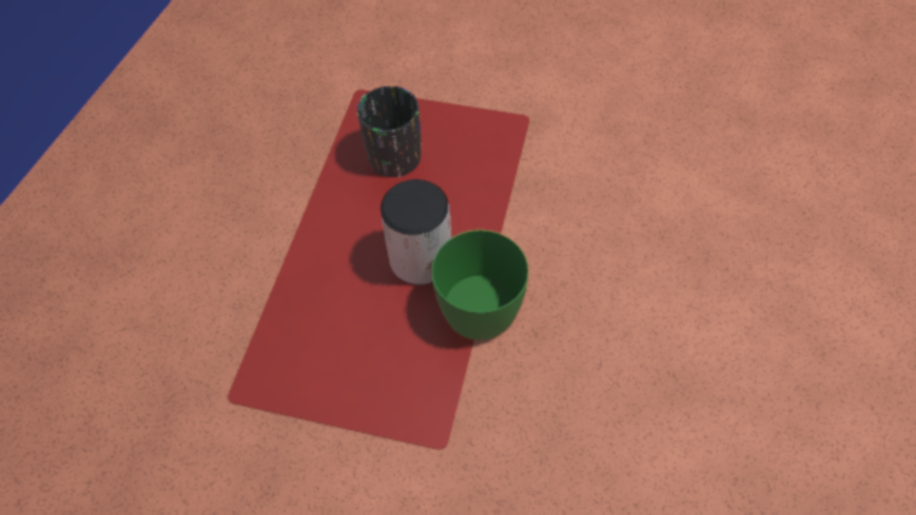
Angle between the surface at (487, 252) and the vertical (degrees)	6°
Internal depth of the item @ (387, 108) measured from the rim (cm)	8.7 cm
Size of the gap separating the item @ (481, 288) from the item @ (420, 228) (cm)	0.8 cm
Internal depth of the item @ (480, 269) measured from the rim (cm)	7.9 cm
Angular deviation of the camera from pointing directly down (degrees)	33°
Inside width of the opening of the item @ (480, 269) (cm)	10.0 cm
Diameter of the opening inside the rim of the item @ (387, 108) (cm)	6.9 cm
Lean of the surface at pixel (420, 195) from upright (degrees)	90°
